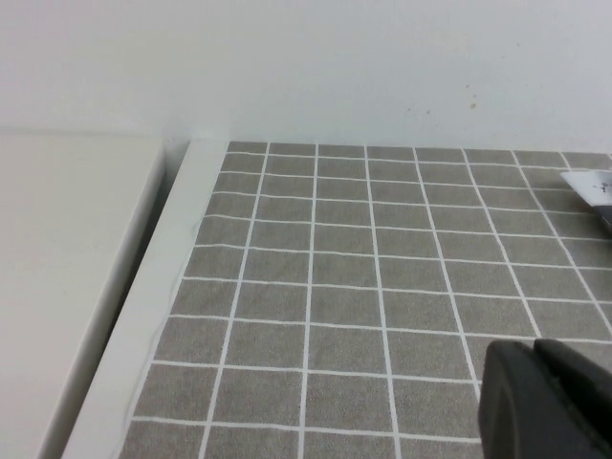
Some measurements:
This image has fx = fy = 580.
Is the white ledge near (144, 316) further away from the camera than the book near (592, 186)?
Nope.
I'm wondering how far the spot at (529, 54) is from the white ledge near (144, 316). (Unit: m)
0.411m.
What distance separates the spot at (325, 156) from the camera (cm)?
57.0cm.
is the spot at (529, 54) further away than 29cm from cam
Yep.
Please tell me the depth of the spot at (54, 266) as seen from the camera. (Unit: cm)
41.4cm.
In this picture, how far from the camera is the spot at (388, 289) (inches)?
15.9in.
